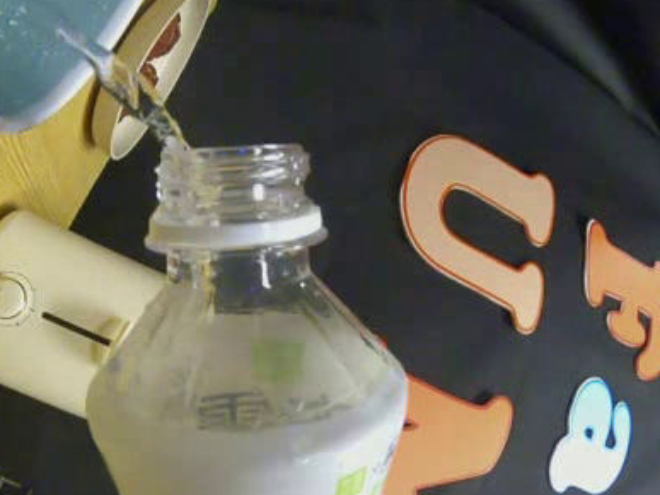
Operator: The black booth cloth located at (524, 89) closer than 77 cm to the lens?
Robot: no
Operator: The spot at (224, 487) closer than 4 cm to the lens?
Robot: no
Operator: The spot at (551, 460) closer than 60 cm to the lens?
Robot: no
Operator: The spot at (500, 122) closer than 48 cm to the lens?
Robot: no
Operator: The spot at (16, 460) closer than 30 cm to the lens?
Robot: no
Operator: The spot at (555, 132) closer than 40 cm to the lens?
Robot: no
